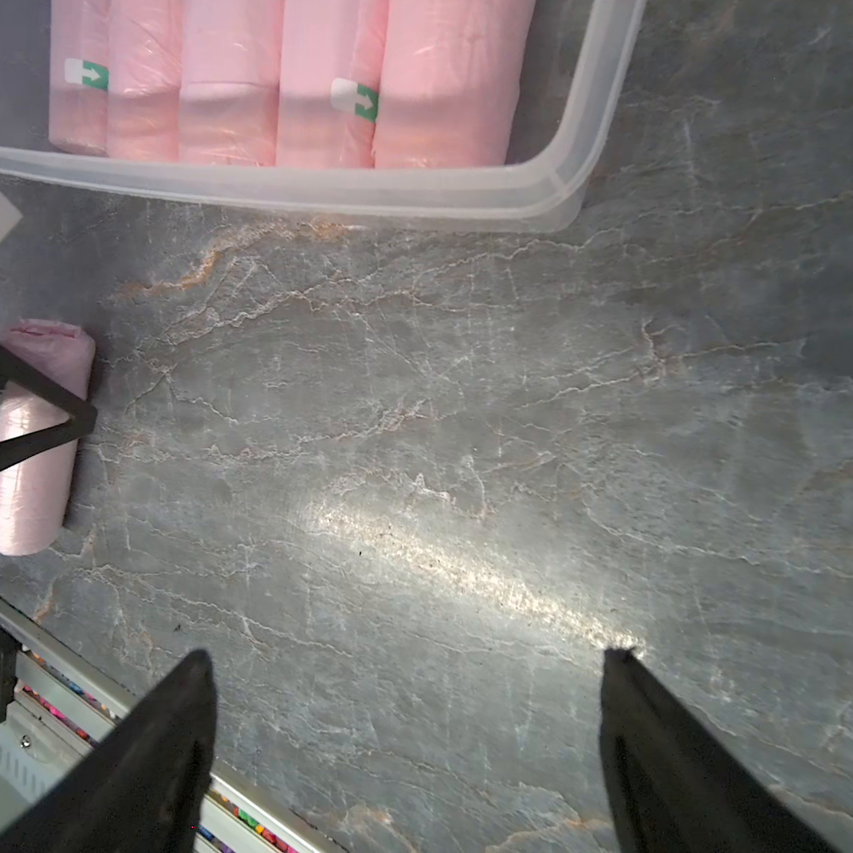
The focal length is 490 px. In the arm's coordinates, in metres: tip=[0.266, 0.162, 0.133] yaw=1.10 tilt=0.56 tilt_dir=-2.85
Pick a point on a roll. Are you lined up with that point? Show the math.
Roll: pixel (460, 21)
Where the gripper would land: (519, 514)
Gap right in the picture ≈ -0.012 m
Gap up in the picture ≈ 0.159 m
Picture right, in the arm's axes = (cos(yaw), sin(yaw)) = (cos(1.10), sin(1.10)) = (0.454, 0.891)
Picture up, in the arm's axes = (-sin(yaw), cos(yaw)) = (-0.891, 0.454)
Move = gap right · picture right + gap up · picture up = -0.012 · (0.454, 0.891) + 0.159 · (-0.891, 0.454) = (-0.147, 0.061) m
Goal = tip + move = (0.266, 0.162) + (-0.147, 0.061) = (0.119, 0.223) m
Distance to move = √((-0.147)² + 0.061²) = 0.159 m
Lined up (within 0.02 m)? 0.159 ≥ 0.02, so no
